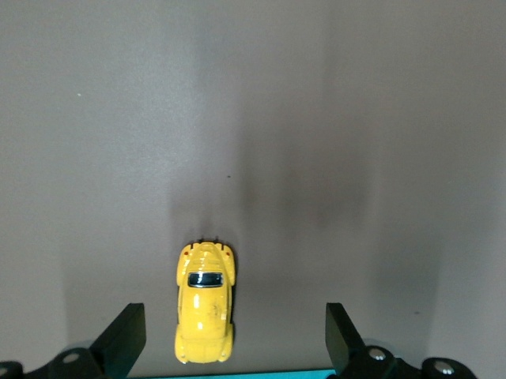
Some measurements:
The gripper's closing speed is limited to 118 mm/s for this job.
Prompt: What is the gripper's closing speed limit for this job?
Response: 118 mm/s

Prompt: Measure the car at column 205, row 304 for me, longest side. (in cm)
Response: approx. 9.7 cm

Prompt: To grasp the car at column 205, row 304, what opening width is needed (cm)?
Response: approx. 4.3 cm

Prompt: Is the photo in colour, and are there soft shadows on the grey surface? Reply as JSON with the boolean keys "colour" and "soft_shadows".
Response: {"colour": true, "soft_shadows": true}

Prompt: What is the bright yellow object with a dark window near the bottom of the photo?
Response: It is a yellow toy car.

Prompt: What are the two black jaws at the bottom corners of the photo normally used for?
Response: Gripping and holding objects

